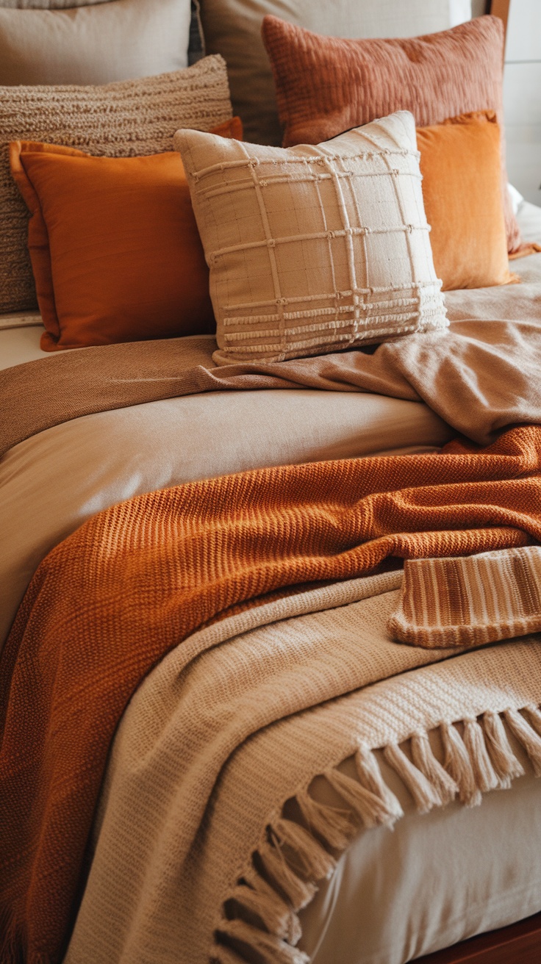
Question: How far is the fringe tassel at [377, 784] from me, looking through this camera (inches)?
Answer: ~58.9in.

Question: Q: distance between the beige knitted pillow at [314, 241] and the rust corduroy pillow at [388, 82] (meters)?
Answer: ~0.753m.

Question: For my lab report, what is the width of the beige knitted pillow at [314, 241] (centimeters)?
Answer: ~48.8cm.

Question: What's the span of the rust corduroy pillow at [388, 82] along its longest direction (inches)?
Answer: ~21.4in.

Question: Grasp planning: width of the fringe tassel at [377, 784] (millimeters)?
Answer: ~24mm.

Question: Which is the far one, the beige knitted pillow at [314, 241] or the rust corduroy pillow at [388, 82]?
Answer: The rust corduroy pillow.

